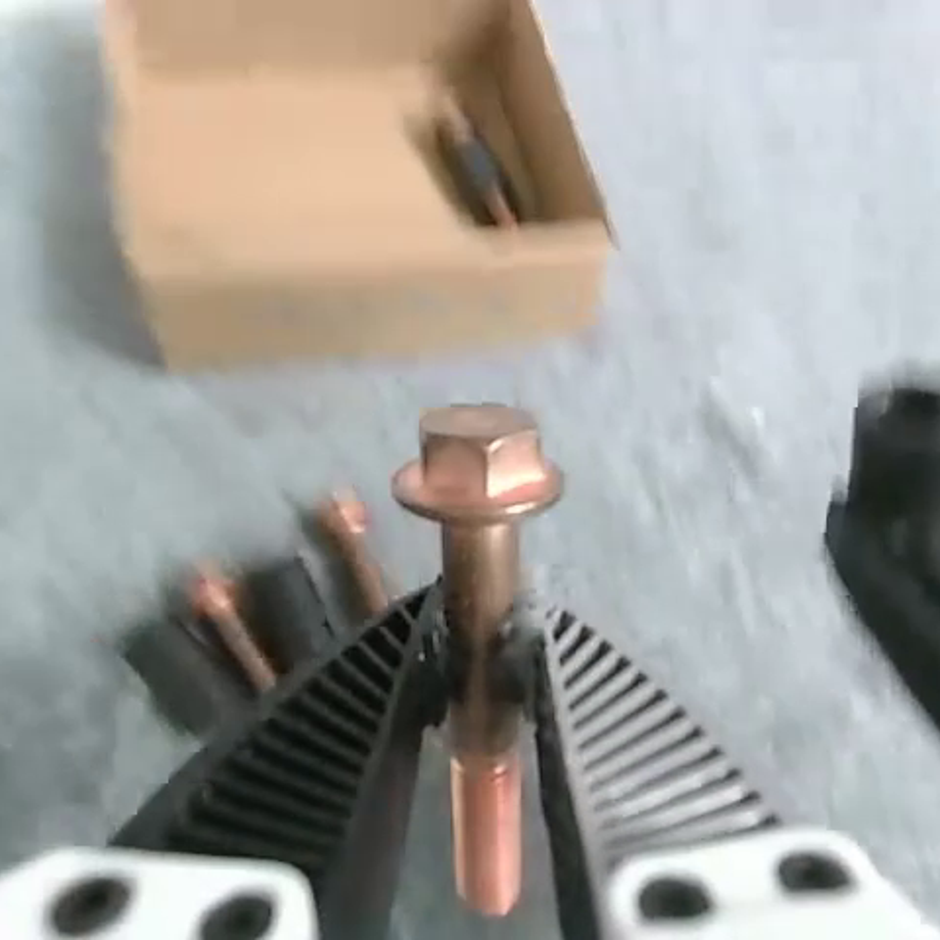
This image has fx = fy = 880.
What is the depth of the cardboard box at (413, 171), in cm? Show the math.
Actual span ≈ 15.5 cm
Endpoints: (113, 187), (587, 163)
Span in the image = √((587 − 113)² + (187 − 163)²) = 475 px
Distance = focal length × actual span ÷ span in the image = 880 × 15.5 ÷ 475 = 28.7 cm
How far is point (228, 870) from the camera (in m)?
0.074
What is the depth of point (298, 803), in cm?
8.6
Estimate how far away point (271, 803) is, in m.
0.085
